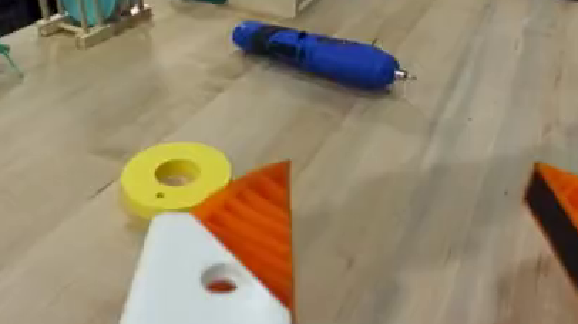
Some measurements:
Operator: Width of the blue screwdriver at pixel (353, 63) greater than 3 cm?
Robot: yes
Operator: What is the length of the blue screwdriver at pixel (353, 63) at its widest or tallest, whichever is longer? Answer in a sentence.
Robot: I'd say 22.0 cm.
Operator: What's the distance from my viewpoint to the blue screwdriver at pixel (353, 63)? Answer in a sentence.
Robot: I'd estimate 56.6 cm.
